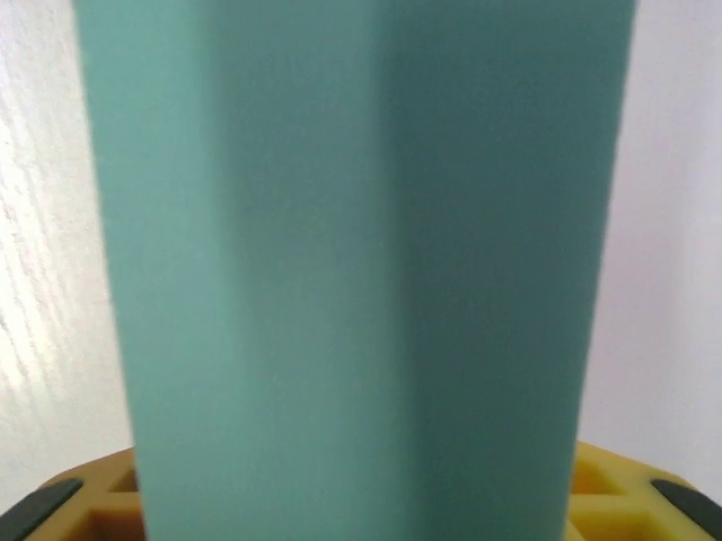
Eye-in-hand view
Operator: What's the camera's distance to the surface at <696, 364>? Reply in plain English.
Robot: The picture puts the surface at <696, 364> at a depth of 19.3 cm.
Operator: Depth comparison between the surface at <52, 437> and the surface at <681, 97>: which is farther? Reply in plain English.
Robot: Between the surface at <52, 437> and the surface at <681, 97>, the object deeper in the scene is the surface at <681, 97>.
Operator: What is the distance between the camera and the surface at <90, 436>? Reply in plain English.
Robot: From where the picture was taken, the surface at <90, 436> is about 13.9 cm away.
